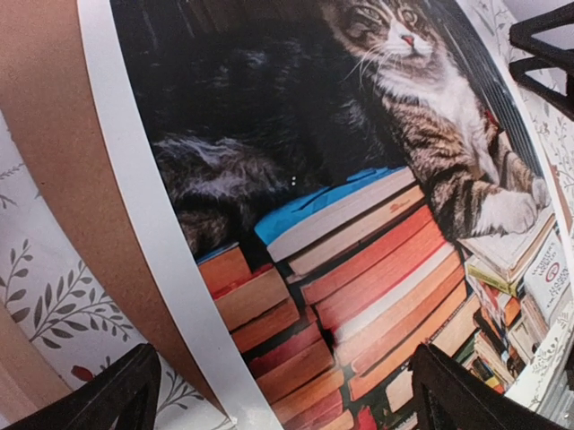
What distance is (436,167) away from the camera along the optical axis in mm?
149

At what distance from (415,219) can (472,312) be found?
69 mm

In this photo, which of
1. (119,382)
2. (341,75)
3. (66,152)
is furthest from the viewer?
(341,75)

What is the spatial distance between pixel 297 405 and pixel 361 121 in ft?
0.431

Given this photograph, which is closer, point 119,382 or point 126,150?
point 119,382

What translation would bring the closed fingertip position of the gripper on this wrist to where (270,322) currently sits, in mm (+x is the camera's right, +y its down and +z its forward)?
(-6, -9, 19)

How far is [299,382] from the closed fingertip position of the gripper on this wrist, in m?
0.028

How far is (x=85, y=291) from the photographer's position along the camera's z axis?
3.74 inches

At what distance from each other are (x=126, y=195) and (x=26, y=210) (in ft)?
0.148

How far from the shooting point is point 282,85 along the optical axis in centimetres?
12.8

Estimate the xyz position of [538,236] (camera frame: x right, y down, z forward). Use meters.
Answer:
(0.196, 0.020, 0.179)

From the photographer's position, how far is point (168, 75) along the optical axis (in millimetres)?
114

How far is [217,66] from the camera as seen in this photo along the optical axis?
12.0 centimetres

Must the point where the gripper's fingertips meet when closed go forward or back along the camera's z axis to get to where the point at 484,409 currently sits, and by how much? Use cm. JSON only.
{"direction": "back", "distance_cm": 4.3}

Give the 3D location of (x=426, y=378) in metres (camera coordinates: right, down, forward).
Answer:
(0.046, 0.054, 0.081)

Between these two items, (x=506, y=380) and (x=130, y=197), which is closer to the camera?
(x=130, y=197)

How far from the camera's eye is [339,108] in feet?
0.443

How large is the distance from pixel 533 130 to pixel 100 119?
30.7 cm

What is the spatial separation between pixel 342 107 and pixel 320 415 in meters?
0.140

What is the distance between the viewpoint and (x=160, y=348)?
0.100m

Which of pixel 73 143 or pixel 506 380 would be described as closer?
pixel 73 143

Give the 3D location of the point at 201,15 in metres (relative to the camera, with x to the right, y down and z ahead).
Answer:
(-0.039, -0.093, 0.122)

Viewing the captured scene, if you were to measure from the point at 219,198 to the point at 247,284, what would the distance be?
34mm

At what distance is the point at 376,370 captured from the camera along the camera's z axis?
0.123 m

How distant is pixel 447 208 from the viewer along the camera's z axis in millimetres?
148

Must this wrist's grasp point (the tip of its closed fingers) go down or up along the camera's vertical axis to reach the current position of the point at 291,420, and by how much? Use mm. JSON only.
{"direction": "down", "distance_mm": 38}

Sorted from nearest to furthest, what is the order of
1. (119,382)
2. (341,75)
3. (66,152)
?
(119,382)
(66,152)
(341,75)
